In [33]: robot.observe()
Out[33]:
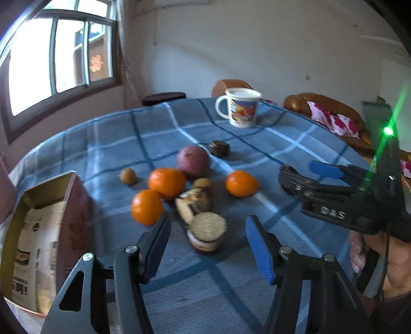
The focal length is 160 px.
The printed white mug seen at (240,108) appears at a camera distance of 372 millimeters.
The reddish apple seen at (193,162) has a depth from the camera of 202 millimeters.
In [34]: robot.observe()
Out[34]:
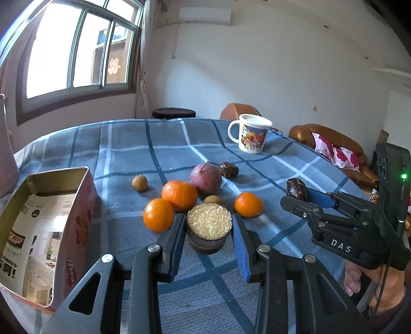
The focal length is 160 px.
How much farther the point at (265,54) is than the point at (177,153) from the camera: 1441 millimeters.
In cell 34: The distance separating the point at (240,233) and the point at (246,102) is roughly 2583 millimeters.
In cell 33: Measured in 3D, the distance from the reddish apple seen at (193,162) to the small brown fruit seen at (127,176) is 101 millimeters.
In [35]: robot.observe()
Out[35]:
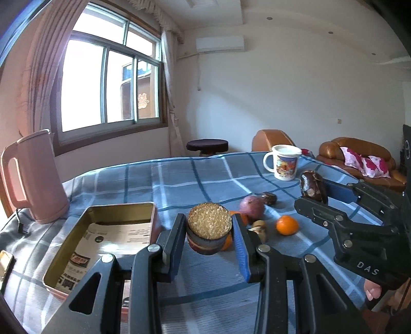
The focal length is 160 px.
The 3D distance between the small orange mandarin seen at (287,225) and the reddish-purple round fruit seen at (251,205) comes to 72 millimeters.
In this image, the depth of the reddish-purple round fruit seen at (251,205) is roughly 263 millimeters.
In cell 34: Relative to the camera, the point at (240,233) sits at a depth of 92 millimeters.
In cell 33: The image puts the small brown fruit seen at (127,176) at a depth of 213 millimeters.
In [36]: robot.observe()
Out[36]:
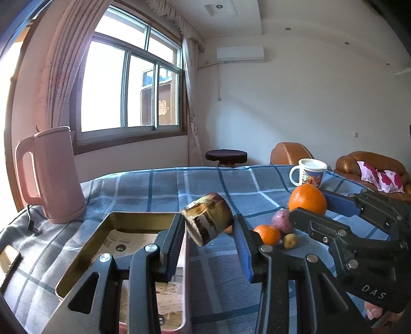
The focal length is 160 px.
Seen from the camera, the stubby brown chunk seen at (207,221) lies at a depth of 105 millimeters.
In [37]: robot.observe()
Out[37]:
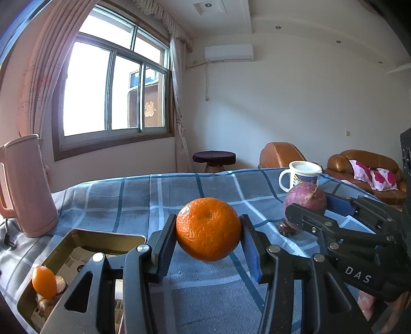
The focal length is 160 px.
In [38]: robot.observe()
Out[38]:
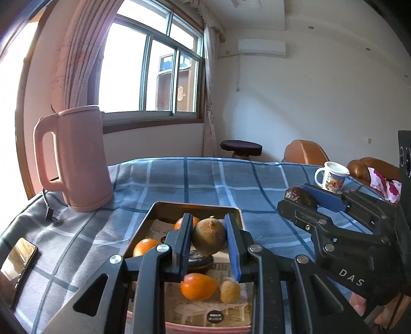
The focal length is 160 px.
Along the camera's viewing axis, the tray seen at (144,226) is 211 millimeters out.
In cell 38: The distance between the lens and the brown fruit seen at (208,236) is 100 millimeters.
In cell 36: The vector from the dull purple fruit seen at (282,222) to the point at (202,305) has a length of 181 millimeters.
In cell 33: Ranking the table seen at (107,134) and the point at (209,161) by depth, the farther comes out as the table seen at (107,134).
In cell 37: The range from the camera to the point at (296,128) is 2143 millimeters.
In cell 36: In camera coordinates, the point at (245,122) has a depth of 2438 millimeters.
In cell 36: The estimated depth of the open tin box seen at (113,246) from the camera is 217 millimeters.
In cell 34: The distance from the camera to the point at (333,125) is 2234 millimeters.
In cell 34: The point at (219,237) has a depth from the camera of 102 millimeters.
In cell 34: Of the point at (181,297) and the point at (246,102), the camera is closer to the point at (181,297).
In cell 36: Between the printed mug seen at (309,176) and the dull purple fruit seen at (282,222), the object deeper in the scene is the printed mug.
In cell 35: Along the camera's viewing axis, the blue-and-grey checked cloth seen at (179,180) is 440 millimeters out.
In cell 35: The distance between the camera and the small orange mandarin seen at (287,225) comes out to 229 millimeters.
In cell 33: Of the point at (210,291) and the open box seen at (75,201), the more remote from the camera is the open box seen at (75,201).
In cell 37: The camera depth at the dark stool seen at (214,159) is 2116 millimeters.
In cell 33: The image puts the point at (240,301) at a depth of 103 millimeters.
